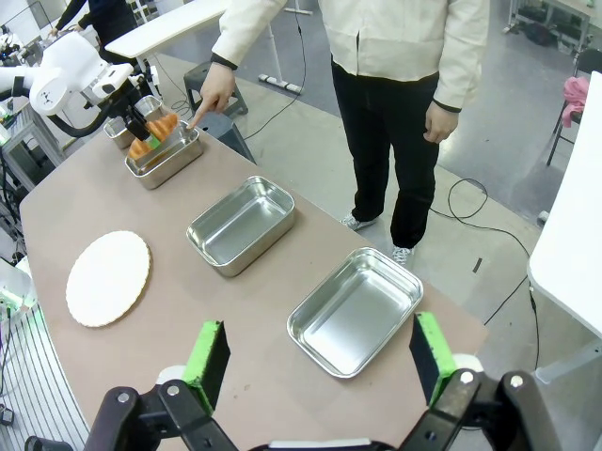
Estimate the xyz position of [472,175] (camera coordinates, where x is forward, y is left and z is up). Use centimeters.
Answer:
(175.9, -97.7, 32.7)

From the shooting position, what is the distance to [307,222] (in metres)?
0.628

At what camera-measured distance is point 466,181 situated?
1.739 m

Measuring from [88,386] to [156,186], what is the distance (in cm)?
47.3

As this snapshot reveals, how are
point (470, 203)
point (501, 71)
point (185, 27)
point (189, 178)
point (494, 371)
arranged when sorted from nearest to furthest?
point (189, 178) → point (494, 371) → point (185, 27) → point (470, 203) → point (501, 71)

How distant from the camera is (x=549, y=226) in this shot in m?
0.539

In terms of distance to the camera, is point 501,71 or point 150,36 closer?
point 150,36

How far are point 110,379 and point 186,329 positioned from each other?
17.7 cm

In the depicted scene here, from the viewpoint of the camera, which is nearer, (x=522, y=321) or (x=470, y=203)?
(x=522, y=321)

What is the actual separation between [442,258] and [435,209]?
0.986 feet

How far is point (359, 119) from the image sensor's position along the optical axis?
1.034 m

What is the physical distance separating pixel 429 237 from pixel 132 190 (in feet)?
4.341

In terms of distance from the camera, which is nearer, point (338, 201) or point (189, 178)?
point (189, 178)

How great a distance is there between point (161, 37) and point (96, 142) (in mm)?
604

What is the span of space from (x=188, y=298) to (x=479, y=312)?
1.233 m

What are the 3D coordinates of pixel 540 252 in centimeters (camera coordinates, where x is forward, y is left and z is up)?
(51.4, -43.7, -3.7)

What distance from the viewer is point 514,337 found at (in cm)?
120.1

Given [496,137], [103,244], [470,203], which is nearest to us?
[103,244]

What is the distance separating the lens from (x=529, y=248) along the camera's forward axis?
4.680 ft

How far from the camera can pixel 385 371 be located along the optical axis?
17.74 inches

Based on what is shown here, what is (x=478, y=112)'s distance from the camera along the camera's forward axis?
6.851 ft

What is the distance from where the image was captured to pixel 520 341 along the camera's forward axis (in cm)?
118.2

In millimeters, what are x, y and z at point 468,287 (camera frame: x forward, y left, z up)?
(1383, -748, -245)
